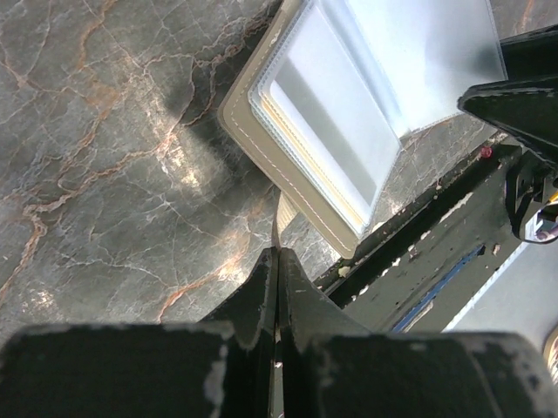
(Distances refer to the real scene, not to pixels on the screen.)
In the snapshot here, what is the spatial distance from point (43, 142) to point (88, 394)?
0.388 ft

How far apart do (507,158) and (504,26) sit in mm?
110

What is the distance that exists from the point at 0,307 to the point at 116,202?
0.171 ft

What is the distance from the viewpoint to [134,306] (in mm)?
160

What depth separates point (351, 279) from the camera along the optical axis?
25.6cm

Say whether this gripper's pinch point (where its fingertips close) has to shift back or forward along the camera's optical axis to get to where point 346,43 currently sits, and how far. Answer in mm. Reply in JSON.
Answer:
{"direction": "forward", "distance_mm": 20}

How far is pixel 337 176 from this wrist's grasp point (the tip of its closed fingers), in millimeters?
48

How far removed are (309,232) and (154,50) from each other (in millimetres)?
117

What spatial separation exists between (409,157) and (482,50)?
3.24 inches

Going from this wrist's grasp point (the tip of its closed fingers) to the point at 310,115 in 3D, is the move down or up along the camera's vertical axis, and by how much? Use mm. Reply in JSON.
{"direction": "up", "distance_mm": 57}

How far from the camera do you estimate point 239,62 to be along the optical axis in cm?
15.5

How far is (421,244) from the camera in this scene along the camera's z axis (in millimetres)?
277

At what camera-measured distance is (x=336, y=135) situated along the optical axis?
16.8 cm

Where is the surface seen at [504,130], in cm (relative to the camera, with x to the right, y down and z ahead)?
(9.9, -3.5, 16.3)

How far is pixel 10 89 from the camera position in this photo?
4.53 inches

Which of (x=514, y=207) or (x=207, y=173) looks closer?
(x=207, y=173)

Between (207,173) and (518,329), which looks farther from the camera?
(518,329)

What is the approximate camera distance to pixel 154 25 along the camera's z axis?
0.133 metres

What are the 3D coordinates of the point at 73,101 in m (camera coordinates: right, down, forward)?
(-0.068, -0.036, 0.126)

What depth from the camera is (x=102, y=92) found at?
0.130m

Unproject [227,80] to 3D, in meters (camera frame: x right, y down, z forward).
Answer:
(-0.021, -0.053, 0.155)

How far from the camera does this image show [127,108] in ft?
0.446

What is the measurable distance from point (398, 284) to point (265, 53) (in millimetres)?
197

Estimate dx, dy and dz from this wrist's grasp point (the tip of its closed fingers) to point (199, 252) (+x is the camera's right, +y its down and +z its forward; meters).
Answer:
(-0.036, 0.001, 0.021)

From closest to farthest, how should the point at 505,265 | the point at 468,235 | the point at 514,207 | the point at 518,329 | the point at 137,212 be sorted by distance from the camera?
the point at 137,212 < the point at 468,235 < the point at 514,207 < the point at 505,265 < the point at 518,329

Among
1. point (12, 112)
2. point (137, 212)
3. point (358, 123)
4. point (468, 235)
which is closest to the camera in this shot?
point (12, 112)

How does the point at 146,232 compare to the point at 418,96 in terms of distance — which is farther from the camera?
the point at 418,96
